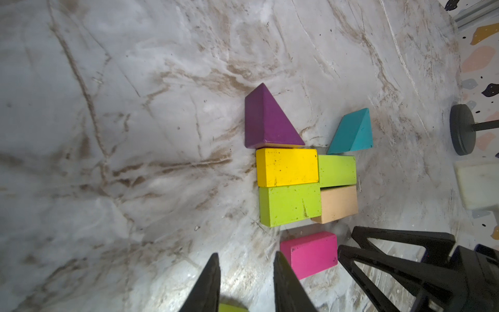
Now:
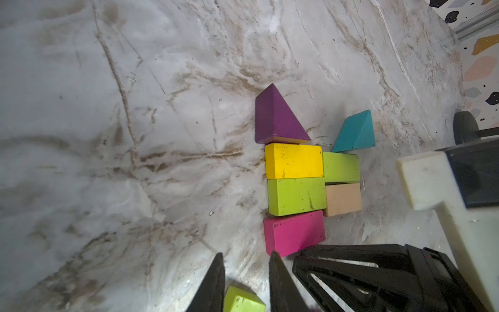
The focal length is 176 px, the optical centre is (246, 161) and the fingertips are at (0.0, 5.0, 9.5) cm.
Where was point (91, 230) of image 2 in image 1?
[55, 258]
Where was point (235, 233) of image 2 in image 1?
[223, 247]
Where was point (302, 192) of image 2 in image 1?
[295, 199]
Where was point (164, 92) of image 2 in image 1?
[139, 94]
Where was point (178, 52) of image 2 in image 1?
[155, 47]
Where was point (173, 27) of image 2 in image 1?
[148, 17]
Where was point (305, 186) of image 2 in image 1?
[299, 193]
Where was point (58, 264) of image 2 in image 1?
[17, 300]
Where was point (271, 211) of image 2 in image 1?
[263, 222]
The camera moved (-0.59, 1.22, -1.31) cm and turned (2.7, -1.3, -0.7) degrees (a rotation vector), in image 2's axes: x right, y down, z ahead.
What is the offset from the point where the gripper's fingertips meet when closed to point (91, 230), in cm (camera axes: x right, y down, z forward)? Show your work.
Match in image 1: (55, 258)
Lens distortion: small
With the camera's turn undone = (55, 258) rotated by (-2.7, 1.3, 0.7) degrees = (57, 264)
Parallax in x = 57 - 91 = -34 px
Pixels from centre = 57 - 246 = -189 px
Depth = (focal length * move right - pixels from centre * move ahead) / parallax = (176 * (-0.59) - (-189) * (-1.31)) / (-34) = (-103.84 - 247.59) / (-34) = -351.43 / (-34) = 10.3 cm
Right of the camera ≈ -9.1 cm
Down from the camera ≈ 3.8 cm
Offset = (right, down, depth) - fingertips = (-9.1, 3.8, 10.3) - (0.0, 5.0, 9.5) = (-9.1, -1.2, 0.8) cm
Between the fingers? no
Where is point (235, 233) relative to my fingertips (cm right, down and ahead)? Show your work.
Match in image 1: (223, 247)
Lens distortion: small
With the camera's turn undone = (223, 247) rotated by (-2.7, 1.3, 0.7) degrees = (225, 257)
Parallax in y = 257 - 233 = 24 px
Pixels from centre = 257 - 161 = 96 px
Depth = (focal length * move down - pixels from centre * move ahead) / parallax = (176 * 1.22 - 96 * (-1.31)) / 24 = (214.72 - (-125.76)) / 24 = 340.48 / 24 = 14.2 cm
Right of the camera ≈ -1.0 cm
Down from the camera ≈ 5.4 cm
Offset = (right, down, depth) - fingertips = (-1.0, 5.4, 14.2) - (0.0, 5.0, 9.5) = (-1.0, 0.4, 4.7) cm
Between the fingers? no
